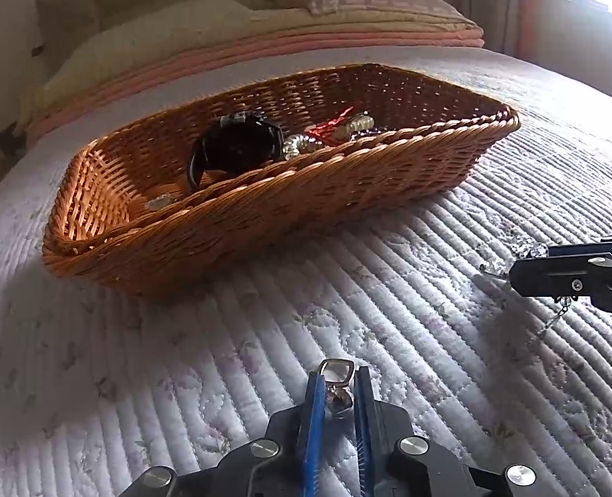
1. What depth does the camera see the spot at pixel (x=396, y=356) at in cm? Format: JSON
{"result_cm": 13.4}
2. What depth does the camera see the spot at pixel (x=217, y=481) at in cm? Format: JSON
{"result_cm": 6.1}
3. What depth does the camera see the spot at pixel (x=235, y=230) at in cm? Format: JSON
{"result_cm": 15.2}
